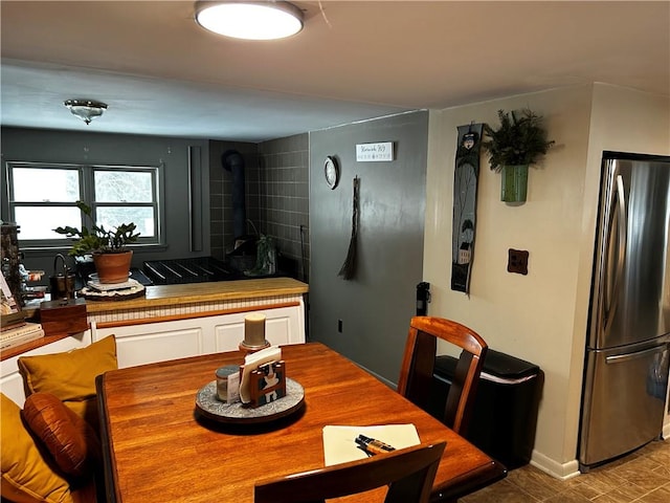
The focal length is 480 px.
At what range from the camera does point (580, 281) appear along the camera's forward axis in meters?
2.52

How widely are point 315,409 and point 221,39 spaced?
1338 millimetres

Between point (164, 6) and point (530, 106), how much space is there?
6.49 ft

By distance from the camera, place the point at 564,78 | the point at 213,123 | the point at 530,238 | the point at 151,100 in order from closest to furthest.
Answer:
the point at 564,78
the point at 530,238
the point at 151,100
the point at 213,123

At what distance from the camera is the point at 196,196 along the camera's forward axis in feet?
19.8

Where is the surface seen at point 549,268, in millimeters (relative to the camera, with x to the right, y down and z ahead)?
(1161, 94, 2627)

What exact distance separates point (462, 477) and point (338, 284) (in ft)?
10.9

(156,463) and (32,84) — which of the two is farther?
(32,84)

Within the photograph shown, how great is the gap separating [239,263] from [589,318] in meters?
3.78

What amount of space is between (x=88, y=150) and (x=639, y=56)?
17.4 feet

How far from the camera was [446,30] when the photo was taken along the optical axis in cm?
161

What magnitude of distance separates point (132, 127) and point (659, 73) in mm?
4426

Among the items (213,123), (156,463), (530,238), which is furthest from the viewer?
(213,123)

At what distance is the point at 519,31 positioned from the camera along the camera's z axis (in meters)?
1.61

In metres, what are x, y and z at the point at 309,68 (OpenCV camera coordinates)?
(-0.11, -0.82, 2.16)

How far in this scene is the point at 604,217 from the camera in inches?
99.0

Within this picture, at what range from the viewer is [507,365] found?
105 inches

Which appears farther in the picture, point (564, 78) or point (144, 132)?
point (144, 132)

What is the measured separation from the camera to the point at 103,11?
1.48 m

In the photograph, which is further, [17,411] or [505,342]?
[505,342]

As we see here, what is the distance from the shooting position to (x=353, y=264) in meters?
4.26

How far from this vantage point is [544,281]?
2.65 meters

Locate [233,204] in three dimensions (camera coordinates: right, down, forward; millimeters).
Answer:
(-1266, -584, 6070)
